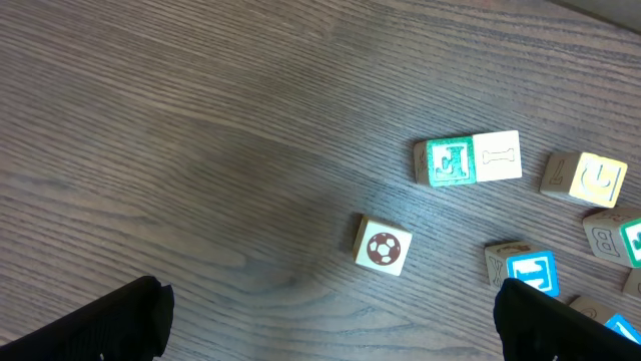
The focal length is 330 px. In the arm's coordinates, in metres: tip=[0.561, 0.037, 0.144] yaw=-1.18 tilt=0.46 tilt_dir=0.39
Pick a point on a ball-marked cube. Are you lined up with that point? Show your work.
Ball-marked cube: at (382, 245)
Where the gripper would land: (319, 227)
Error right in the picture ~ 0.040 m
Error up in the picture ~ -0.007 m
Picture right, in the arm's axes = (cos(yaw), sin(yaw)) = (cos(-1.18), sin(-1.18)) = (0.381, -0.925)
Picture up, in the arm's axes = (-sin(yaw), cos(yaw)) = (0.925, 0.381)
Move = error right * picture right + error up * picture up = 0.040 * (0.381, -0.925) + (-0.007) * (0.925, 0.381) = (0.009, -0.040) m
Goal = tip + move = (0.561, 0.037) + (0.009, -0.040) = (0.570, -0.003) m
Distance to move = sqrt(0.009**2 + (-0.040)**2) = 0.041 m
Lined up (within 0.02 m)? 0.041 >= 0.02, so no
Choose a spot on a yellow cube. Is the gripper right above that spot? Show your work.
Yellow cube: at (584, 175)
Where the gripper would land: (319, 227)
Error right in the picture ~ 0.171 m
Error up in the picture ~ 0.039 m
Picture right, in the arm's axes = (cos(yaw), sin(yaw)) = (cos(-1.18), sin(-1.18)) = (0.381, -0.925)
Picture up, in the arm's axes = (-sin(yaw), cos(yaw)) = (0.925, 0.381)
Move = error right * picture right + error up * picture up = 0.171 * (0.381, -0.925) + 0.039 * (0.925, 0.381) = (0.101, -0.143) m
Goal = tip + move = (0.561, 0.037) + (0.101, -0.143) = (0.662, -0.106) m
Distance to move = sqrt(0.101**2 + (-0.143)**2) = 0.175 m
Lined up (within 0.02 m)? 0.175 >= 0.02, so no
